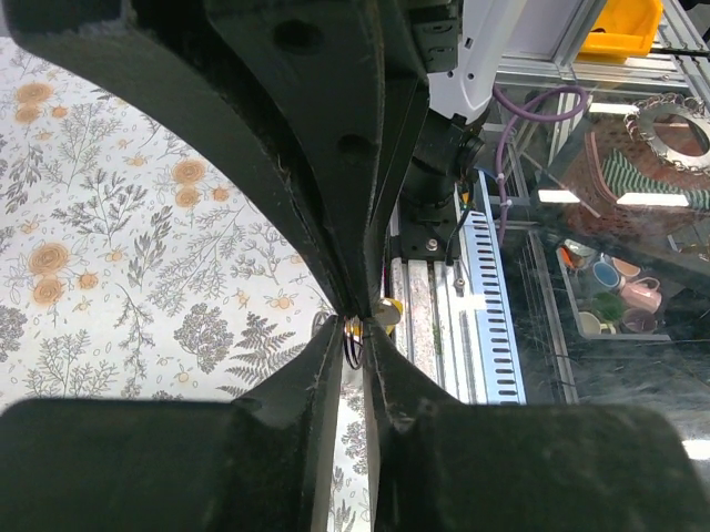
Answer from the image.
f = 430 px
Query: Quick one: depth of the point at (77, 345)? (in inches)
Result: 16.5 inches
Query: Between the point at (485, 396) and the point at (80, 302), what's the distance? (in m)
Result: 0.424 meters
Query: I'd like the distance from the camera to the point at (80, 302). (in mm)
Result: 443 millimeters
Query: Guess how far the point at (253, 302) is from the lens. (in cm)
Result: 45.8 centimeters
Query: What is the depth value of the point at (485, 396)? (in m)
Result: 0.427 meters
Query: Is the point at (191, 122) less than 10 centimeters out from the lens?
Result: yes
